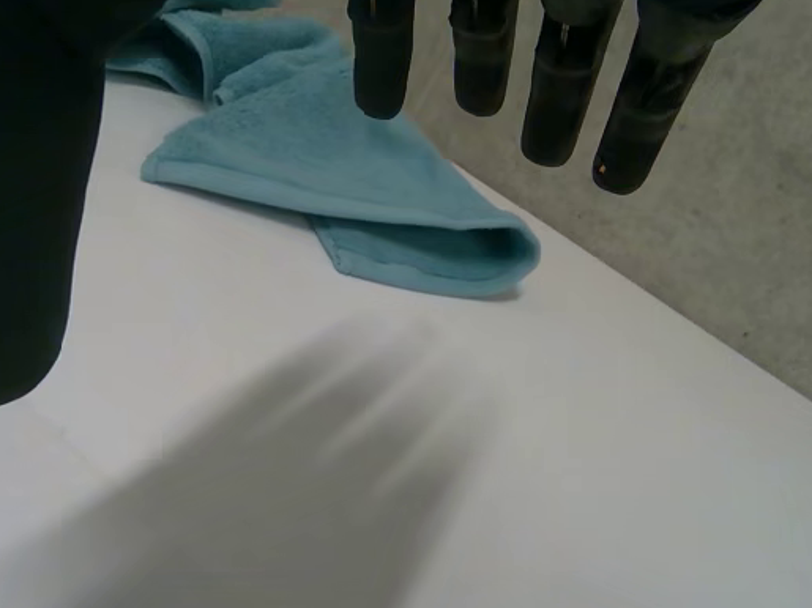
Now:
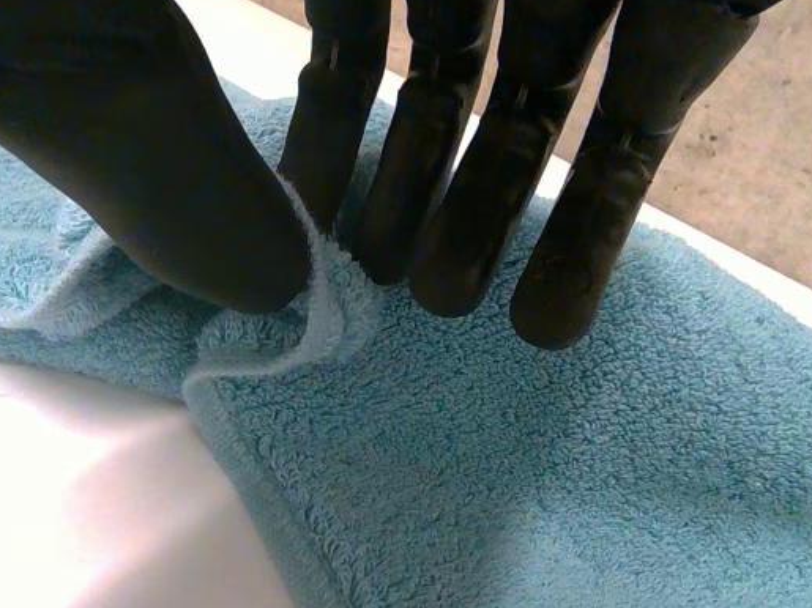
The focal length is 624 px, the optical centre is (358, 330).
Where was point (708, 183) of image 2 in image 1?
[609, 215]
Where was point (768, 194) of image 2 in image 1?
[661, 230]
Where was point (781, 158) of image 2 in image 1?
[674, 197]
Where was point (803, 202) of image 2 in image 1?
[691, 240]
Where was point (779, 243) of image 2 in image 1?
[669, 277]
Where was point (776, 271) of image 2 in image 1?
[665, 303]
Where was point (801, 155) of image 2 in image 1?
[692, 196]
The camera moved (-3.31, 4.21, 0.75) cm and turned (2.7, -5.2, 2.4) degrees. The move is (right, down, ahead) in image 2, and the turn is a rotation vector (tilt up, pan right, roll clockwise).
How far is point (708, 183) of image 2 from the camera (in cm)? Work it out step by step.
Match in image 1: (609, 215)
Lens distortion: small
With the camera's turn undone = (609, 215) rotated by (-2.7, 5.2, -2.4) degrees = (670, 229)
Shift in y = 229 - 183 = 46 px
Pixels from centre = 229 - 330 = -101 px
Depth = (focal length * move down - pixels from centre * move ahead) / shift = (624 * 4.21 - (-101) * 0.75) / 46 = (2627.04 - (-75.75)) / 46 = 2702.79 / 46 = 58.8 cm
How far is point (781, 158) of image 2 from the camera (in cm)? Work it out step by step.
Match in image 1: (674, 197)
Lens distortion: small
With the camera's turn undone = (674, 197) rotated by (-2.7, 5.2, -2.4) degrees = (740, 207)
Shift in y = 207 - 158 = 49 px
Pixels from centre = 207 - 330 = -123 px
Depth = (focal length * move down - pixels from centre * move ahead) / shift = (624 * 4.21 - (-123) * 0.75) / 49 = (2627.04 - (-92.25)) / 49 = 2719.29 / 49 = 55.5 cm
